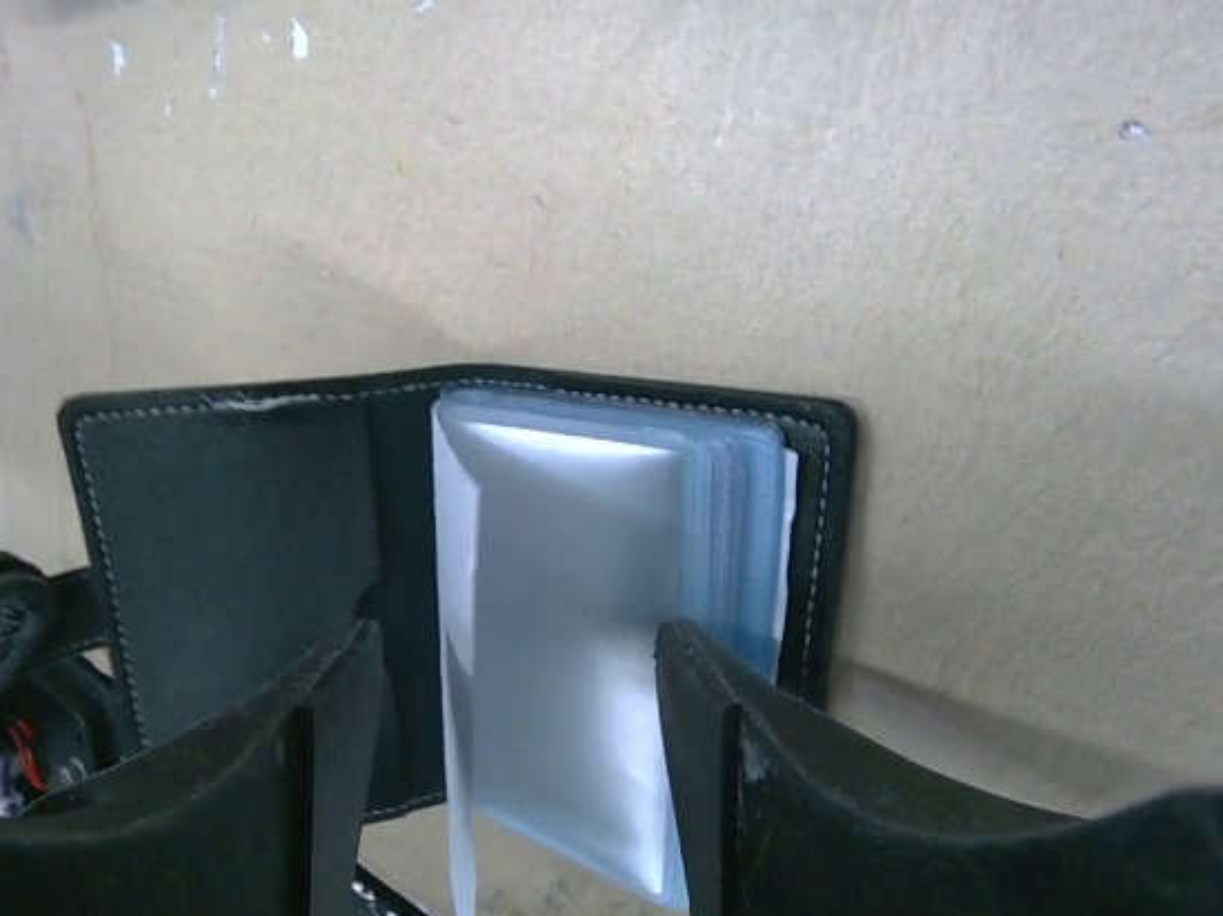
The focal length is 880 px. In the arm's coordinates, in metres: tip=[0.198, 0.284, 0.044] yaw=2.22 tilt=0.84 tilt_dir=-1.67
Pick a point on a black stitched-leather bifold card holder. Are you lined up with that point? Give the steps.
Black stitched-leather bifold card holder: at (519, 521)
Where the gripper would land if lowered vertically: (584, 601)
Error right in the picture ≈ -0.013 m
Error up in the picture ≈ 0.014 m
Picture right, in the arm's axes = (cos(yaw), sin(yaw)) = (cos(2.22), sin(2.22)) = (-0.605, 0.797)
Picture up, in the arm's axes = (-sin(yaw), cos(yaw)) = (-0.797, -0.605)
Move = error right × picture right + error up × picture up = -0.013 × (-0.605, 0.797) + 0.014 × (-0.797, -0.605) = (-0.003, -0.019) m
Goal = tip + move = (0.198, 0.284) + (-0.003, -0.019) = (0.195, 0.265) m
Distance to move = √((-0.003)² + (-0.019)²) = 0.019 m
Lined up (within 0.02 m)? 0.019 < 0.02, so yes
